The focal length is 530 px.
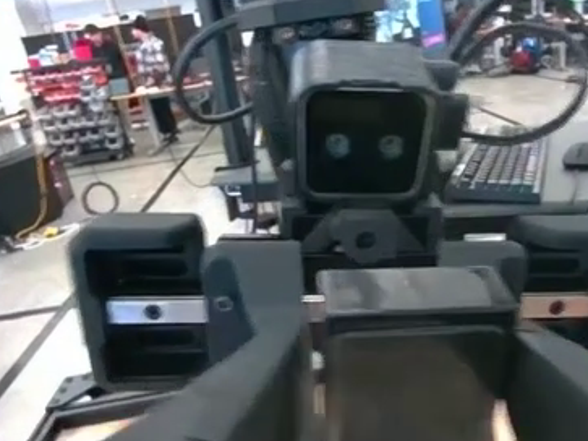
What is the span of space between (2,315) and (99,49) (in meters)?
2.74

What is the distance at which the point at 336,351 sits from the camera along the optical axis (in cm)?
8.7

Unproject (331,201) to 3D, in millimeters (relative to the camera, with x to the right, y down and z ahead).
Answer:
(13, -6, 177)

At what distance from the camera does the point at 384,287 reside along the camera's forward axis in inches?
3.60

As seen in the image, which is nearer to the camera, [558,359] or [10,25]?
[558,359]

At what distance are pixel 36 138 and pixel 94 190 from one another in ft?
2.21

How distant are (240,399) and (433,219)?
0.12 meters

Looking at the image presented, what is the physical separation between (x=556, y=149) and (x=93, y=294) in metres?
1.06

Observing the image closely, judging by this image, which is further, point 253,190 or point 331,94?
point 253,190

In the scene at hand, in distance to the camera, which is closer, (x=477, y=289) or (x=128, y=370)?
(x=477, y=289)

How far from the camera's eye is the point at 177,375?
0.587 ft

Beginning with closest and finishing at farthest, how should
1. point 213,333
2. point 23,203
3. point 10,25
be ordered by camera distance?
point 213,333 → point 23,203 → point 10,25

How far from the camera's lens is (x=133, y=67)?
193.89 inches

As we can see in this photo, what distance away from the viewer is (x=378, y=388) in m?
0.09

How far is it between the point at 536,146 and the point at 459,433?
3.393 ft

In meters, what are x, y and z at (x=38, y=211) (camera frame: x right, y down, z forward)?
(-1.915, -0.061, 4.211)

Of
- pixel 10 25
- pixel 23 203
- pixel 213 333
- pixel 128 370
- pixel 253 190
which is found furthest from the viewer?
pixel 10 25

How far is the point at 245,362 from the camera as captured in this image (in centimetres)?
8.0

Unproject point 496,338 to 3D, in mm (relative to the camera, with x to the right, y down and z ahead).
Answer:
(35, 20, 87)

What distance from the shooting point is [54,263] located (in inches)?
141.19

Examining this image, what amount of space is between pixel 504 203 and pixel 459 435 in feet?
2.67

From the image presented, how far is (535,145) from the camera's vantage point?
1.01m

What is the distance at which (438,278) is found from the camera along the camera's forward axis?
9.3 centimetres
